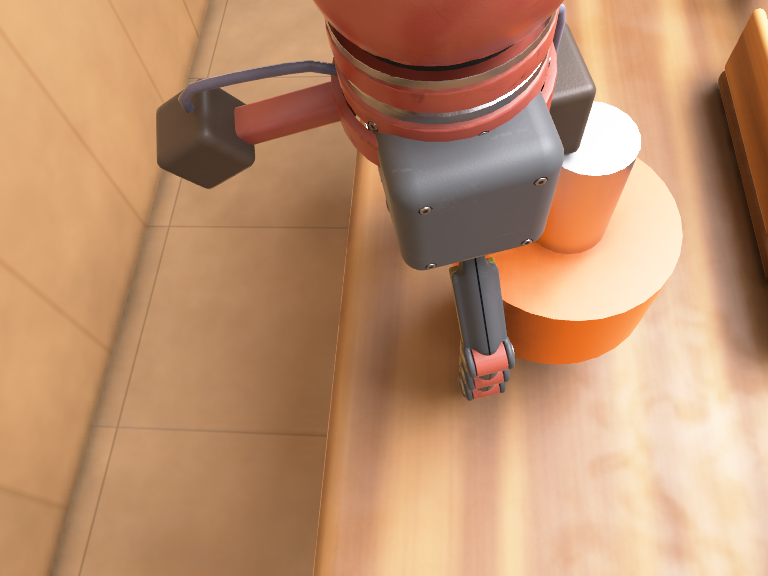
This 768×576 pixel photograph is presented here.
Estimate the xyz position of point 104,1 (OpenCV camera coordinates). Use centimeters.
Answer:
(-54.0, -55.4, 123.1)

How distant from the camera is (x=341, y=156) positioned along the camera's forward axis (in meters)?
1.471

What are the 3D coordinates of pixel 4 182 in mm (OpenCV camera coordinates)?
(-574, -160, 962)

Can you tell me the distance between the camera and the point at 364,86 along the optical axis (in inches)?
6.69

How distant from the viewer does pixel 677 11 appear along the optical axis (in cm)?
48.7

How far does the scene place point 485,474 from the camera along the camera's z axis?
0.338m

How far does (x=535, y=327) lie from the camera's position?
275 mm

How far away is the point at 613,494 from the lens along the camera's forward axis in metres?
0.329

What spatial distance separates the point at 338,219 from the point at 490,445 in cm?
108.2

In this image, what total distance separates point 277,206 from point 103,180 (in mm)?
358

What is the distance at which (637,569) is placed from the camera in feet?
1.023

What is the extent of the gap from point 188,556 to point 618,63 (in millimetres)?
1017

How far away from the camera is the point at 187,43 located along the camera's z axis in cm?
162.2

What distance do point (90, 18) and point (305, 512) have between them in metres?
0.985

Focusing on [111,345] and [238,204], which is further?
[238,204]

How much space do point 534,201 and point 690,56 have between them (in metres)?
0.355

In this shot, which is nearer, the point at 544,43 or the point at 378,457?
the point at 544,43

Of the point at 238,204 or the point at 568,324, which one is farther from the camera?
the point at 238,204

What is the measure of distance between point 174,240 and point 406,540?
1194 mm

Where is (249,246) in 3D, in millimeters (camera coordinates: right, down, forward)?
(-291, -90, 1375)

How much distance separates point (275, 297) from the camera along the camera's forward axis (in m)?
1.312

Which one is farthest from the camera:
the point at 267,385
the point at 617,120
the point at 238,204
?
the point at 238,204

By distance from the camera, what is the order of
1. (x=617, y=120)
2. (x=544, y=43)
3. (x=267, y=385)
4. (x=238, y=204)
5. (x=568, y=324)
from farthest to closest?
(x=238, y=204) > (x=267, y=385) > (x=568, y=324) > (x=617, y=120) > (x=544, y=43)
